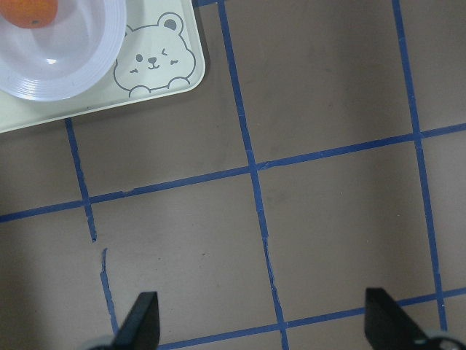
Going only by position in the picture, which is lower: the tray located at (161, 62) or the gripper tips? The gripper tips.
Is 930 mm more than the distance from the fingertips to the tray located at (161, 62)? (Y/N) Y.
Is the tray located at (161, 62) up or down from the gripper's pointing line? Up.
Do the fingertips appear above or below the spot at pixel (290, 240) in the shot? Below.
